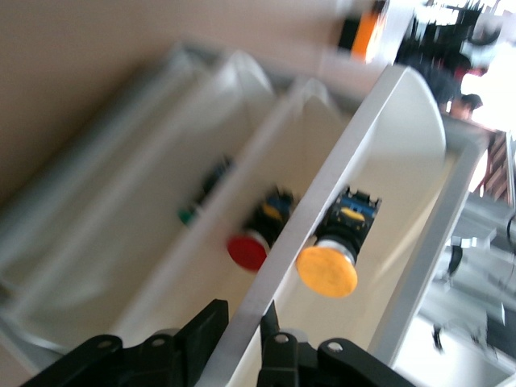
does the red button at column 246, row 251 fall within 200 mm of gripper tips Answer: yep
